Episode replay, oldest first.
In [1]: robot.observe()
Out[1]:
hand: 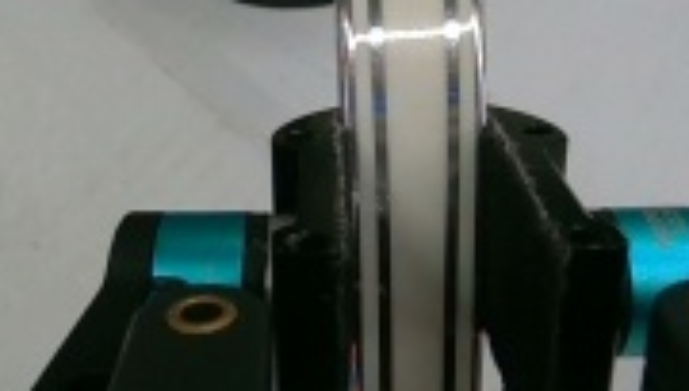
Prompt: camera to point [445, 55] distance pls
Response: 3.5 inches

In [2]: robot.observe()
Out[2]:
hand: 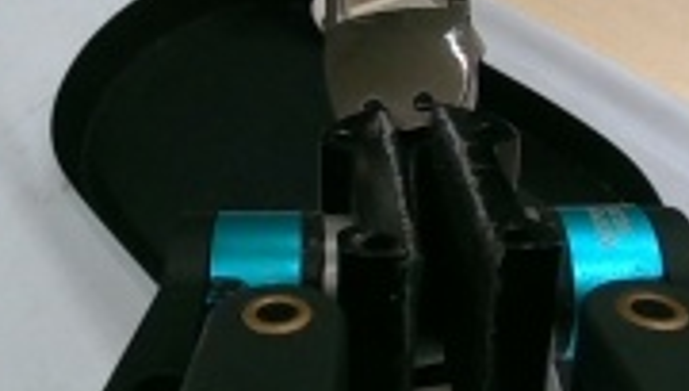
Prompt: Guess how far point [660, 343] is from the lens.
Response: 2.6 inches

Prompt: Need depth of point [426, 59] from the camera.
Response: 5.3 inches

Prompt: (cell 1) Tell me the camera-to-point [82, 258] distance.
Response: 11.3 inches

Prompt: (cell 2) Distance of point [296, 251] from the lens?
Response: 3.3 inches

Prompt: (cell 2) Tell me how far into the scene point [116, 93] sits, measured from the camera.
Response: 16.4 inches

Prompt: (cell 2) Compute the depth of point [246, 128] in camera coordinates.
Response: 15.1 inches

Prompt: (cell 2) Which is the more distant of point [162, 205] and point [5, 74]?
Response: point [5, 74]

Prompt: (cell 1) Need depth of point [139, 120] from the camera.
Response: 12.3 inches

